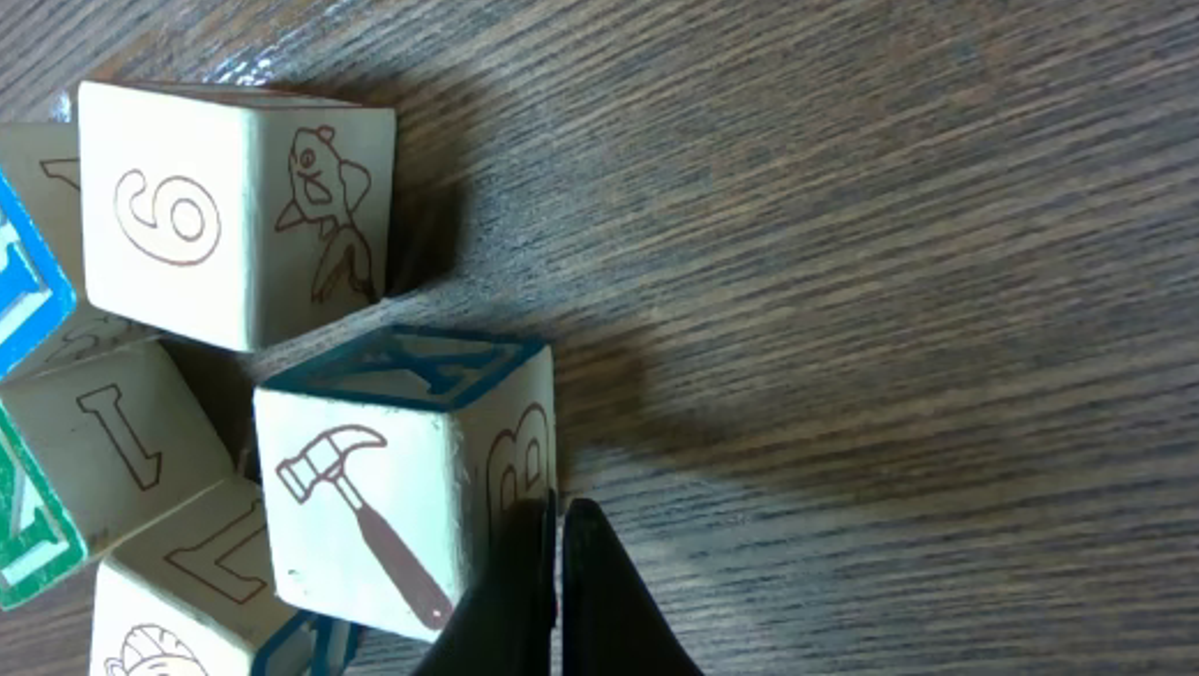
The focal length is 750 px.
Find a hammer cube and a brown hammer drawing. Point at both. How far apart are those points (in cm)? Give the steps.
Hammer cube: at (409, 421), depth ≈ 8.4 cm
Brown hammer drawing: at (312, 469), depth ≈ 9.1 cm
Difference in the image plane ≈ 1.5 cm
Depth difference = 9.1 − 8.4 = 0.7 cm
Straight-line distance = √(difference in the image plane² + depth difference²) = √(1.5² + 0.7²) = 1.7 cm
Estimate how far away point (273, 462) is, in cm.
9.3
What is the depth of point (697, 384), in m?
0.103
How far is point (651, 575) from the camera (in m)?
0.111
